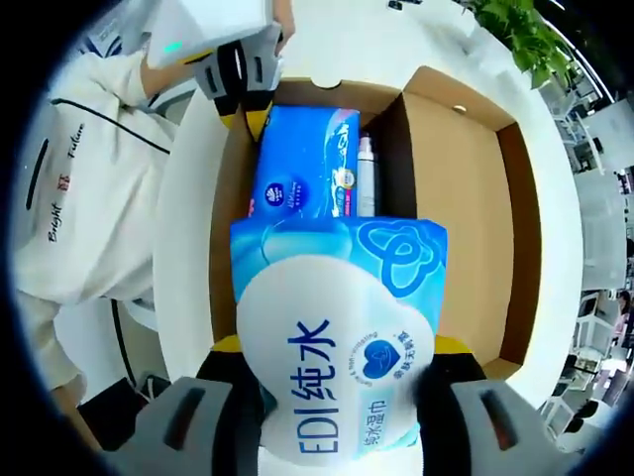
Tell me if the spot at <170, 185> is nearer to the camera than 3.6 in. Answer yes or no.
no
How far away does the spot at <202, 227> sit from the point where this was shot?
8.7 in
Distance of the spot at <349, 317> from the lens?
2.5 in
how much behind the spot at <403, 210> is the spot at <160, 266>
1.6 in
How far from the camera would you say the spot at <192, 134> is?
8.8 in
